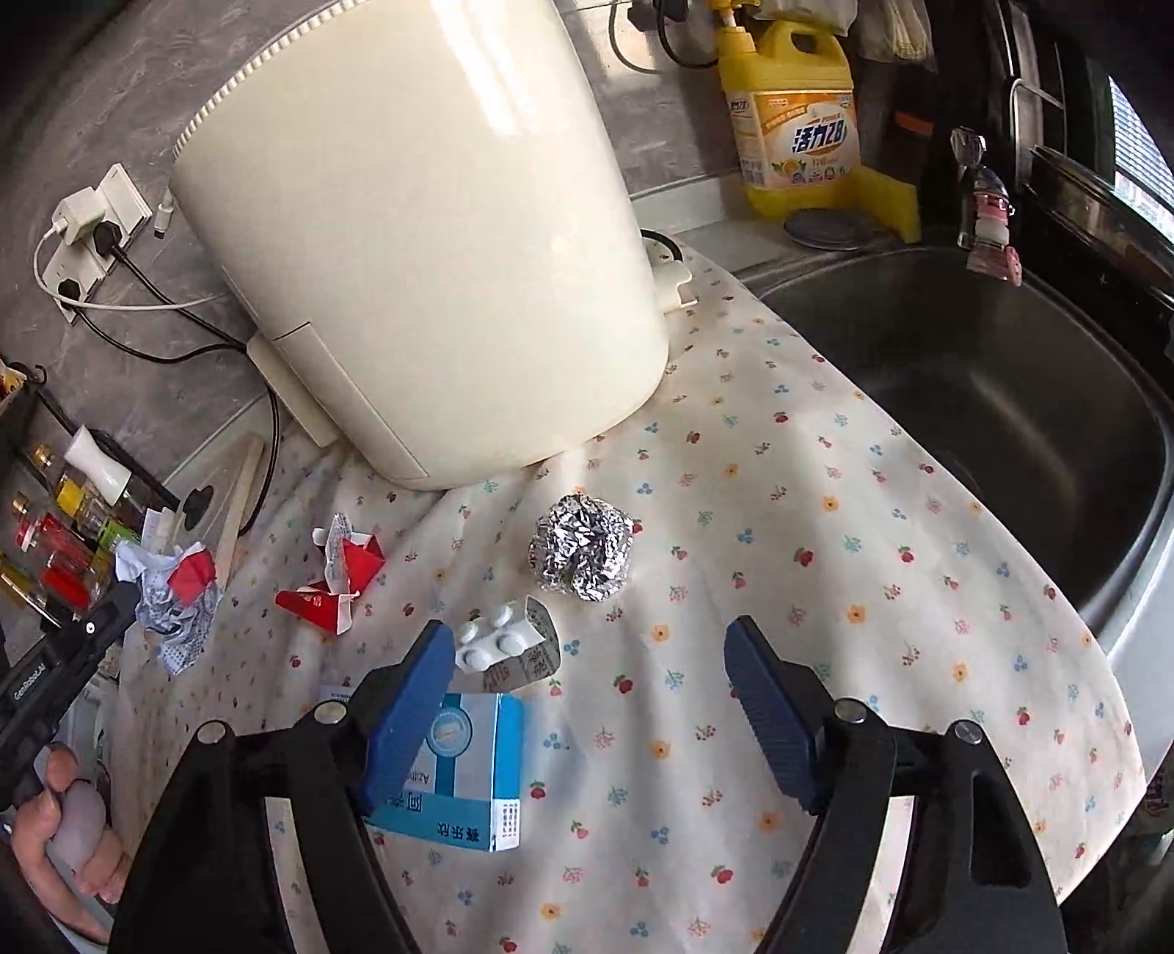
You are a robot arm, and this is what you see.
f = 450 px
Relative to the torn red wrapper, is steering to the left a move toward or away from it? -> toward
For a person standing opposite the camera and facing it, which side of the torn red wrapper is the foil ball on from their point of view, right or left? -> left
